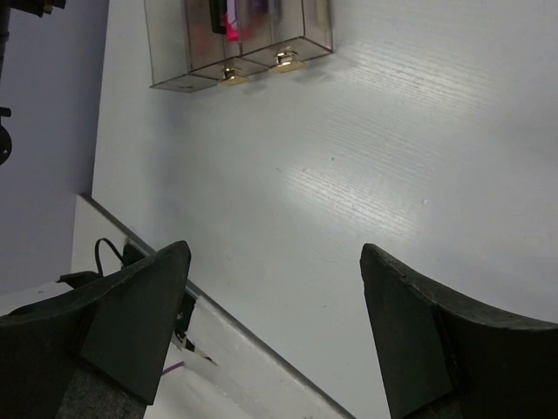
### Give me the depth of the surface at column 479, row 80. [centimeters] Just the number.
29.3

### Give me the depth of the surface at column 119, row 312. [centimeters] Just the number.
8.9

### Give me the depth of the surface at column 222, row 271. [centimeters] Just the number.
51.6

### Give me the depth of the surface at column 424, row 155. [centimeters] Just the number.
32.9

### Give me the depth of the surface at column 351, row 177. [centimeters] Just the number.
37.5

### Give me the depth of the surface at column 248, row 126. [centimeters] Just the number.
44.7

